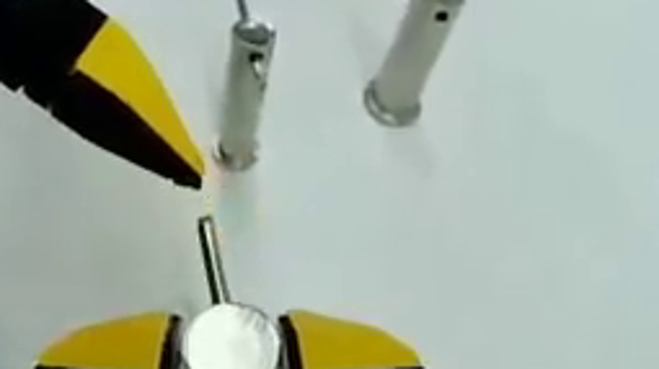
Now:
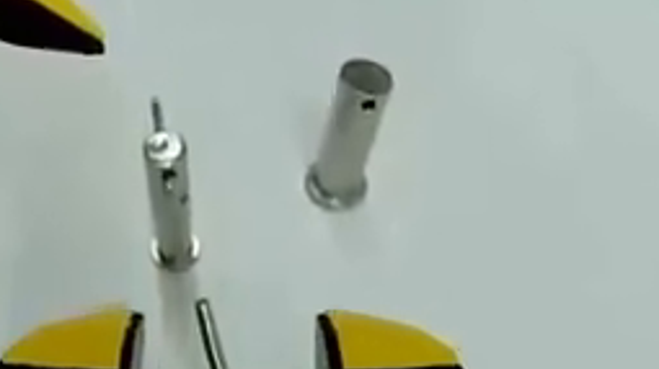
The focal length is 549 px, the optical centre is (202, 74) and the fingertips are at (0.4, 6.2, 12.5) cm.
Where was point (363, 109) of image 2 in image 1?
[436, 20]
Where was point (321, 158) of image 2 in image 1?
[383, 72]
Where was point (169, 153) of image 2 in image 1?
[259, 35]
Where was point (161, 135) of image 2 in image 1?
[248, 23]
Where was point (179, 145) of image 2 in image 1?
[268, 31]
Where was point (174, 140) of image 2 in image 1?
[263, 26]
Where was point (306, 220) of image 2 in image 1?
[362, 134]
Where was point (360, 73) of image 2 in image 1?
out of view
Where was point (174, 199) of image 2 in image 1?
[255, 85]
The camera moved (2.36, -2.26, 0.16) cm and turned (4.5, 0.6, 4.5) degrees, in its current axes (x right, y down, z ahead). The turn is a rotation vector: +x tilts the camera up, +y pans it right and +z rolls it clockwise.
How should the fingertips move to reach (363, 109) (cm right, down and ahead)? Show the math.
Same point in image 1: (436, 20)
Lens distortion: too large to triangulate
Depth ≈ 18.4 cm
Right of the camera ≈ 5.6 cm
Down from the camera ≈ 1.2 cm
From the fingertips = (right, down, depth) - fingertips = (5.6, 1.2, 18.4) - (0.4, 6.2, 12.5) = (5.2, -5.0, 5.9) cm
Would closing now pinch that exact spot? no
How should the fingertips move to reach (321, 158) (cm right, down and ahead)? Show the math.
Same point in image 1: (383, 72)
Lens distortion: small
Corrected for the turn = (383, 72) rotated by (-4.5, -0.6, -4.5) degrees = (378, 101)
Shift in x = 378 - 321 = 57 px
Pixels from centre = 378 - 202 = 176 px
Depth = (focal length × move right - pixels from centre × move ahead) / shift = (549 × 2.36 - 176 × 0.16) / 57 = (1295.64 - 28.16) / 57 = 1267.48 / 57 = 22.2 cm
Right of the camera ≈ 5.0 cm
Down from the camera ≈ 3.5 cm
From the fingertips = (right, down, depth) - fingertips = (5.0, 3.5, 22.2) - (0.4, 6.2, 12.5) = (4.6, -2.7, 9.7) cm
Would closing now pinch that exact spot? no
